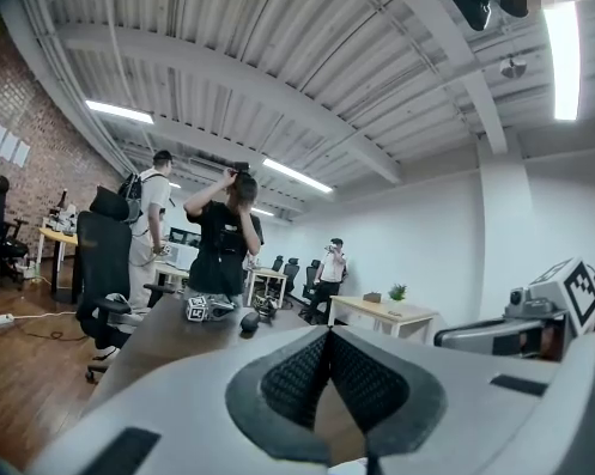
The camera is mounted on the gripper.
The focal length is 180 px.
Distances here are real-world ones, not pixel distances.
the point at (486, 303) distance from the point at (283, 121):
336 cm
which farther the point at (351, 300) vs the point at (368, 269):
the point at (368, 269)
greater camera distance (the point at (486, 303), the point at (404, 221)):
the point at (404, 221)
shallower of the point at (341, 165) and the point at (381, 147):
the point at (381, 147)
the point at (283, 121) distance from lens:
236 cm
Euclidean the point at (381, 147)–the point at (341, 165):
88 cm
